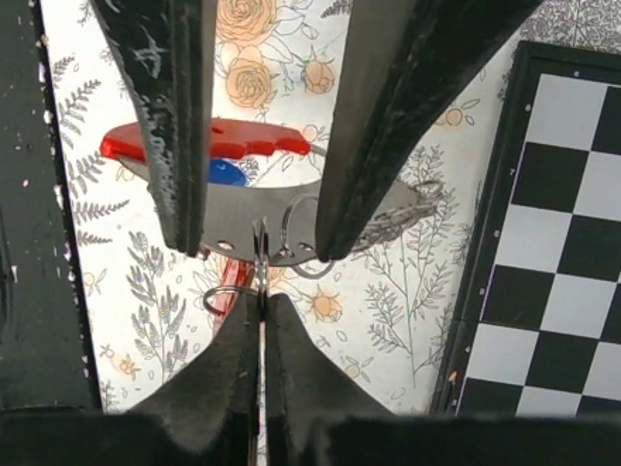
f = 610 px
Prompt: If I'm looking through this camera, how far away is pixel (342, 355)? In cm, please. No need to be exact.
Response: 39

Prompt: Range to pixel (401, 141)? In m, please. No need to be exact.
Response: 0.10

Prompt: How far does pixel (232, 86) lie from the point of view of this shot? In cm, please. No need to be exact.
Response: 35

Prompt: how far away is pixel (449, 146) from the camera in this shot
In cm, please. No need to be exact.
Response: 36

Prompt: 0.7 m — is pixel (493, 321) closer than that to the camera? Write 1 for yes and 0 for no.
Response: 1

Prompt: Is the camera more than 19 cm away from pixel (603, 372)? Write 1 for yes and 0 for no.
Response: 1

